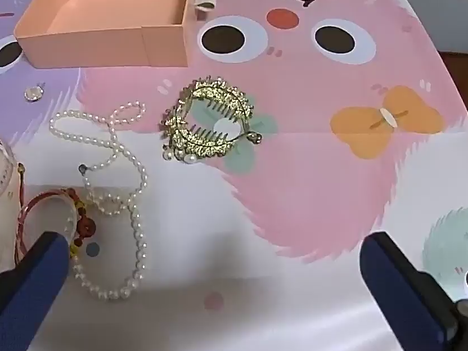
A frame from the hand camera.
Determine whether the gold hair comb at (x=190, y=143) is wider than 4 cm. (yes/no)
=> yes
Tell me the distance between the camera and the pink organizer at (x=125, y=11). Report lengths in cm. No need to be exact.
=> roughly 36 cm
Compute the depth of the gold hair comb at (x=190, y=143) in camera coordinates. Report lengths in cm. No need to be exact.
=> roughly 26 cm
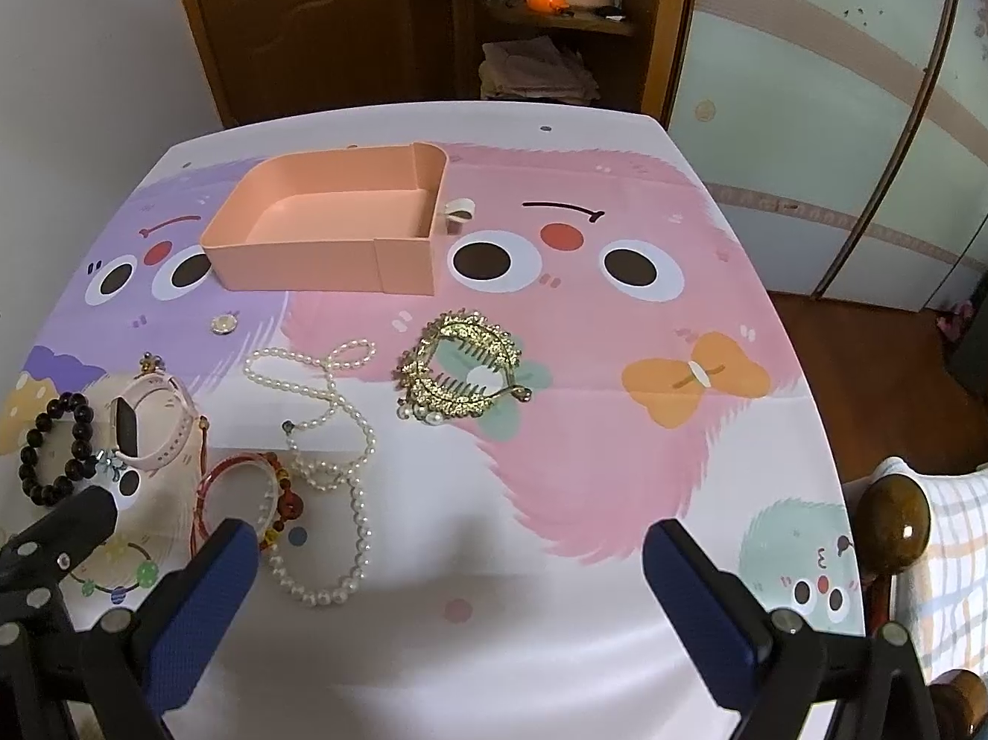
Tell me the distance between the camera and the pink organizer at (x=340, y=217). Report lengths in cm. No need to be exact.
=> roughly 35 cm
Compute the depth of the gold hair comb in camera coordinates. Report lengths in cm. No need to be exact.
=> roughly 25 cm
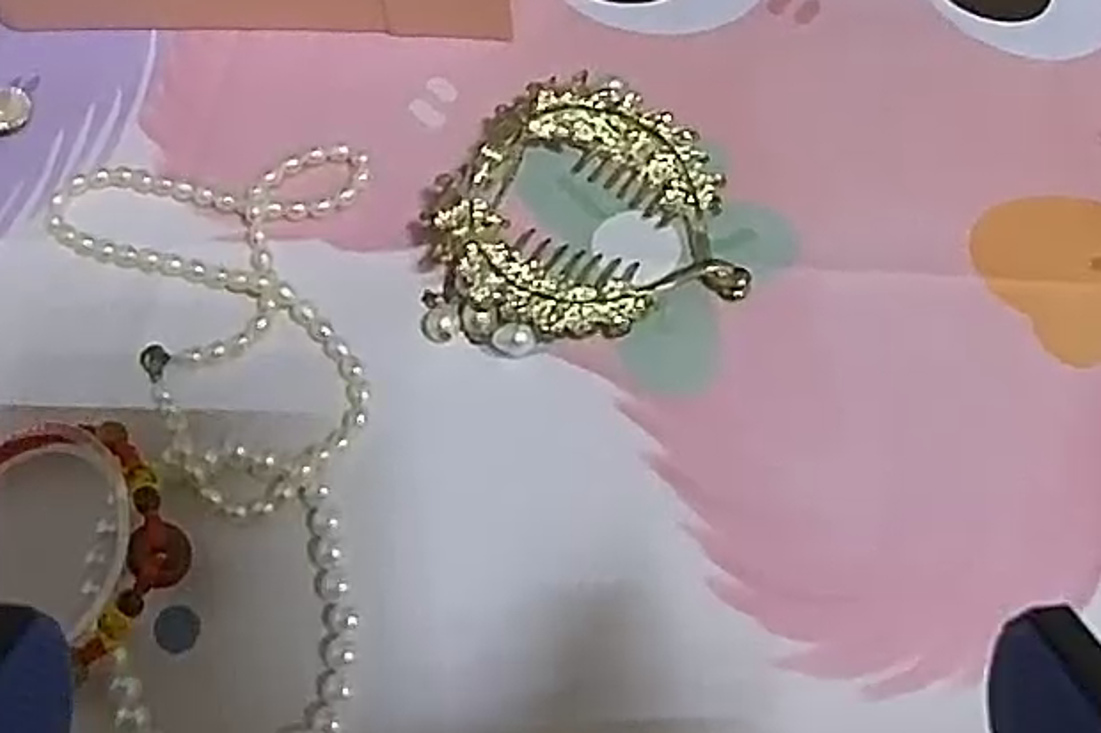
Tell me the distance between the camera and the gold hair comb. Report lengths in cm. No need to be exact.
=> roughly 25 cm
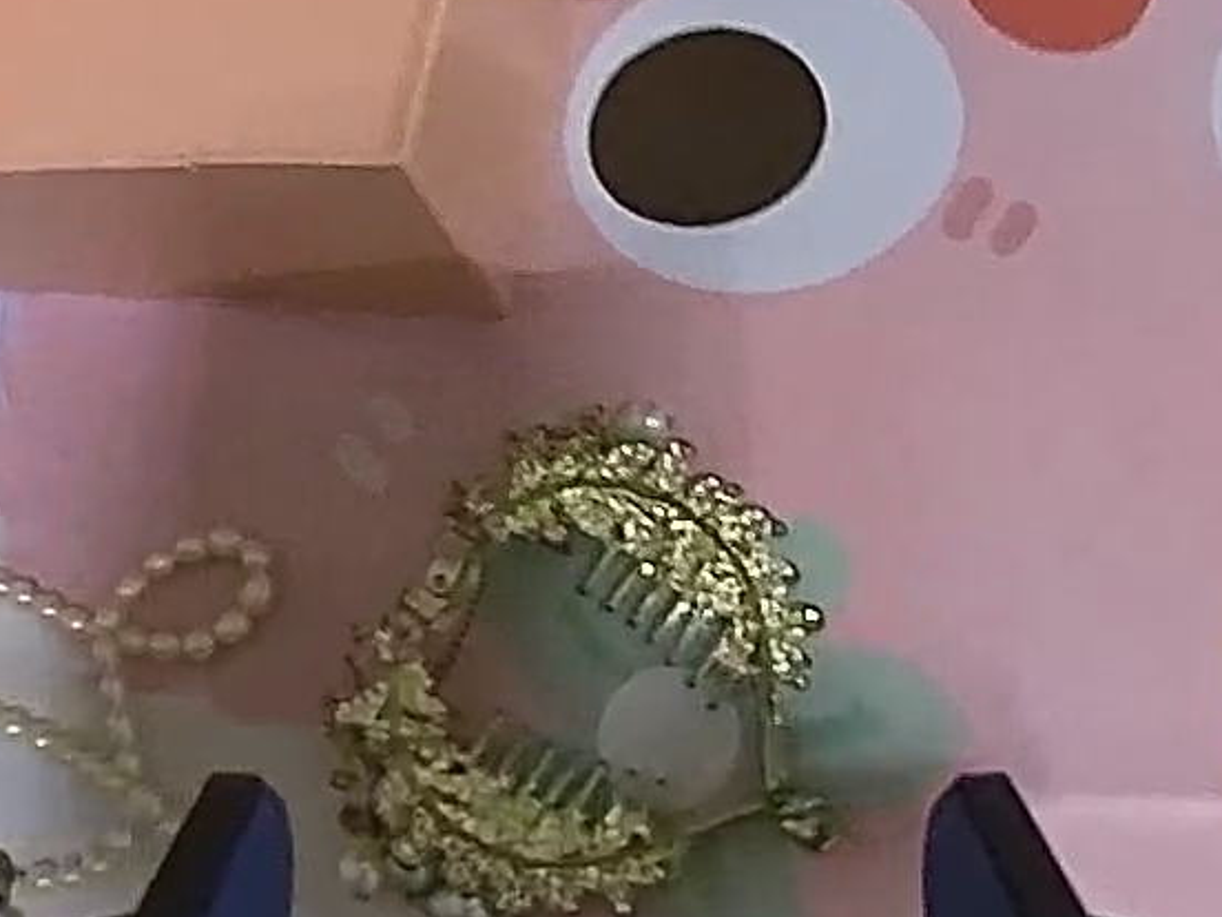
Tell me the distance between the camera and the gold hair comb. Report lengths in cm. No need to be exact.
=> roughly 19 cm
